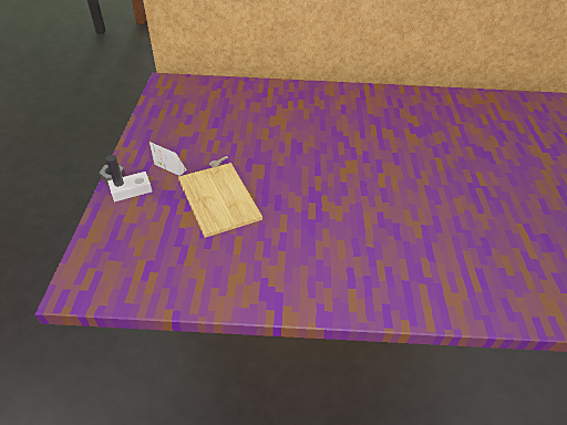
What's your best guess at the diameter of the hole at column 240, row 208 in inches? 1.5
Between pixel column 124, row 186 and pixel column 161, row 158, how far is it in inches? 3.7
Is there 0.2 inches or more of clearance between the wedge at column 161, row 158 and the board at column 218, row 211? Yes
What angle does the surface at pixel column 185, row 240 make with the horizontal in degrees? 0
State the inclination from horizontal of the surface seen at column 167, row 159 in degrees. 90
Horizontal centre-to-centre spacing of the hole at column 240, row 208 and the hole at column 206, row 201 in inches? 2.5
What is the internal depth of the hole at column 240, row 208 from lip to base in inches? 0.2
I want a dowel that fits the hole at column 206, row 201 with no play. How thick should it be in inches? 1.2
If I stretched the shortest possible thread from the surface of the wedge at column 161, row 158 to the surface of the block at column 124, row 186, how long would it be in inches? 1.6
